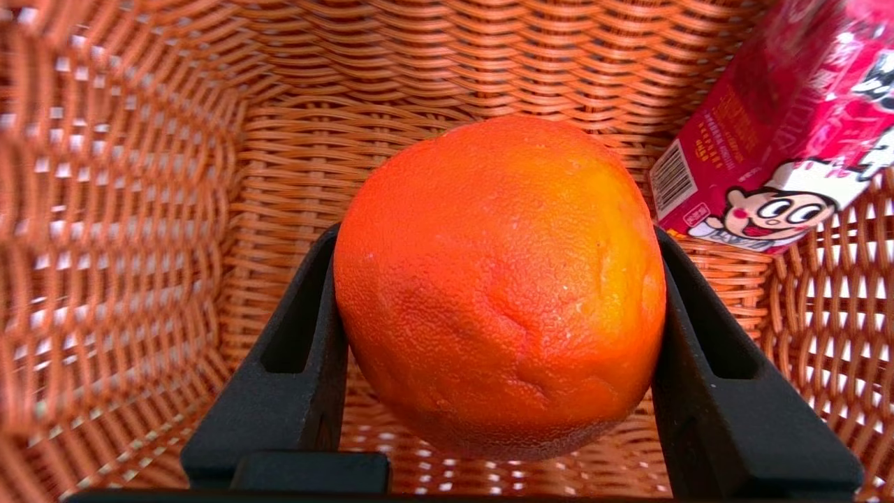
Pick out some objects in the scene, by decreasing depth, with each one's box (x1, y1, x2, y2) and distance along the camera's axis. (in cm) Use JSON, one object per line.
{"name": "brown wicker basket", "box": [0, 0, 894, 502], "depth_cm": 15.6}
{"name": "red drink carton", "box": [650, 0, 894, 254], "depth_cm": 11.7}

